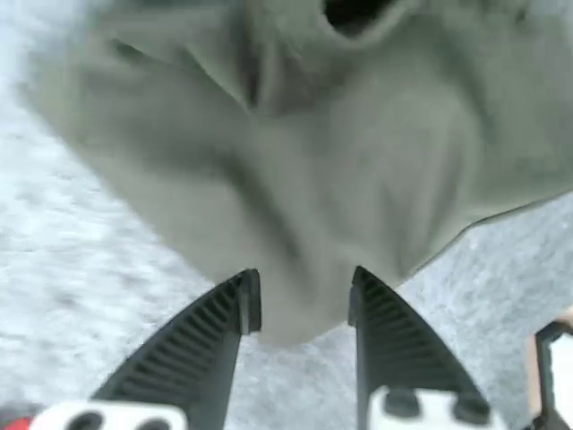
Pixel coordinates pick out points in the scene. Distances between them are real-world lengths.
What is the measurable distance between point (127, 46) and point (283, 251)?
0.363 feet

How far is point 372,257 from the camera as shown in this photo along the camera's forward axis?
197mm

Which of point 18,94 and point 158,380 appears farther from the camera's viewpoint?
point 18,94

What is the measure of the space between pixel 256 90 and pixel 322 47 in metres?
0.032

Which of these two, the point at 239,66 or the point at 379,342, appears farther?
the point at 239,66

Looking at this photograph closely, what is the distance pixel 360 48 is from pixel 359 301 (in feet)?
0.346

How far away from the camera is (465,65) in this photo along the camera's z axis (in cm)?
16.8

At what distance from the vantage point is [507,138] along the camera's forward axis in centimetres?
17.7

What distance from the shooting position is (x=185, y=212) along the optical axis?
0.605ft

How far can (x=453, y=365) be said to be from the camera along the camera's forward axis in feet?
0.285

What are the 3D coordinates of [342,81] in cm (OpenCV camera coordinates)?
(2.4, -5.6, 17.0)

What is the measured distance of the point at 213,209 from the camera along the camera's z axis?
182mm

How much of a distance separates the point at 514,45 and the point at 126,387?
0.184 metres

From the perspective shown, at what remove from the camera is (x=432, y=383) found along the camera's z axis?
82 millimetres

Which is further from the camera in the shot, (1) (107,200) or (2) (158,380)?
(1) (107,200)

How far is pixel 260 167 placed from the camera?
0.597ft

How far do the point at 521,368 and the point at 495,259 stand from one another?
7.2 cm

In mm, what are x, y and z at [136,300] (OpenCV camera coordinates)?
(-77, 44, 211)

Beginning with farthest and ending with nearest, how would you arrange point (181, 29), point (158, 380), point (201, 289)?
point (201, 289)
point (181, 29)
point (158, 380)

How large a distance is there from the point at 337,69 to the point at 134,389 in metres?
0.139

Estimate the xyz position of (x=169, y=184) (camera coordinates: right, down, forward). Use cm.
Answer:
(-5.1, -1.3, 17.8)

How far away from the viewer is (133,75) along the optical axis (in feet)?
0.558

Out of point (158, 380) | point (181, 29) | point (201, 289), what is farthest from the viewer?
point (201, 289)
